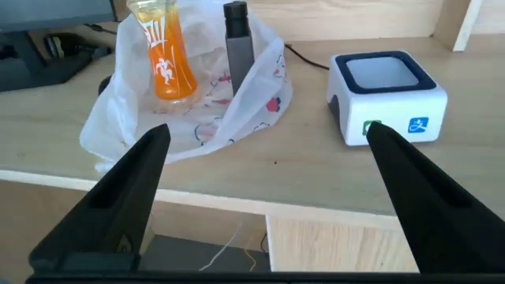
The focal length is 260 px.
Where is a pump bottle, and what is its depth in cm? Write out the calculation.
Location: (239, 39)
Opposite edges: (226, 49), (251, 46)
Apparent size = √((251 − 226)² + (49 − 46)²) = 25 px
Physical size ≈ 3.5 cm
Distance from the camera = focal length × physical size / apparent size = 260 × 3.5 / 25 = 36.4 cm
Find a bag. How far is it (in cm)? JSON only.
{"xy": [229, 118], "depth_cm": 30.8}
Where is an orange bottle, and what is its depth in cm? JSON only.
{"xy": [162, 51], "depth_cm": 36.8}
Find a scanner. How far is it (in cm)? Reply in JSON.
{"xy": [387, 94], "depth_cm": 27.8}
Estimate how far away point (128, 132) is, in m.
0.32
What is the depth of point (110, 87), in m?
0.37
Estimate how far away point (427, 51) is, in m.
0.50
